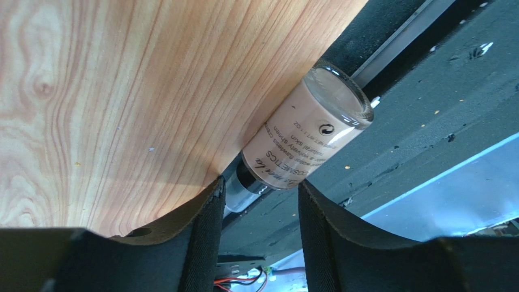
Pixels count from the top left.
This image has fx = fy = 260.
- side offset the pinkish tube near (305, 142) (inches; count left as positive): -0.7
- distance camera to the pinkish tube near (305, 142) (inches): 4.1
